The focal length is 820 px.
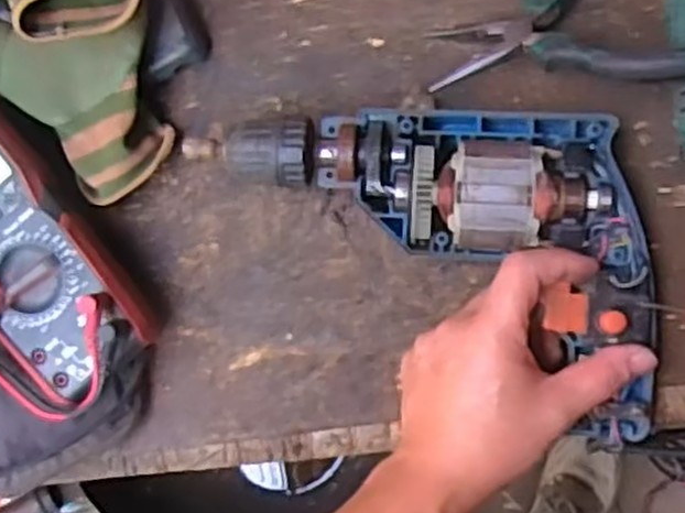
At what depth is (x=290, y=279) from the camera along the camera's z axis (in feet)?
1.62

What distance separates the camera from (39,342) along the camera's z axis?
0.47 m

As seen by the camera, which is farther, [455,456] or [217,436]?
[217,436]

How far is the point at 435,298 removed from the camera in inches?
19.19

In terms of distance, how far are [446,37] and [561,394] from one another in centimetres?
21.9

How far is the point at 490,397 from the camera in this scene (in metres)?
0.41

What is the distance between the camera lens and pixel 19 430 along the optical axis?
1.602ft

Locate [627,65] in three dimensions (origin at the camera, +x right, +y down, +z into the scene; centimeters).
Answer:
(14.6, -9.9, 43.4)

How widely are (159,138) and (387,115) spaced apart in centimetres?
14.0

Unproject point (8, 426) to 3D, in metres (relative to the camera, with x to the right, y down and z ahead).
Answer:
(-0.203, 0.103, 0.487)

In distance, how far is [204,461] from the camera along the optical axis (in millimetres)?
502

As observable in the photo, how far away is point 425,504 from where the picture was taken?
39.9 centimetres

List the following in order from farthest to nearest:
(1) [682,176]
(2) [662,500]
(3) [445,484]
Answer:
(2) [662,500] → (1) [682,176] → (3) [445,484]

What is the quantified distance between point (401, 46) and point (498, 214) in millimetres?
129

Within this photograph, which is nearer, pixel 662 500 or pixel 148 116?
pixel 148 116

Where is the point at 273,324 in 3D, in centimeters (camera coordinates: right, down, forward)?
(-4.2, 4.1, 49.1)

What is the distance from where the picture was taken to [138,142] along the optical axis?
0.49 meters

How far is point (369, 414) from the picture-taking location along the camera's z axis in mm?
482

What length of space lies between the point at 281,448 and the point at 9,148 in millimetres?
239

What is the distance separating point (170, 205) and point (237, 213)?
43 mm

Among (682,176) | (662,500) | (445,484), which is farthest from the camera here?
(662,500)

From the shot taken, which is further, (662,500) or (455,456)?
(662,500)

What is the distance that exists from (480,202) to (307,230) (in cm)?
11.3
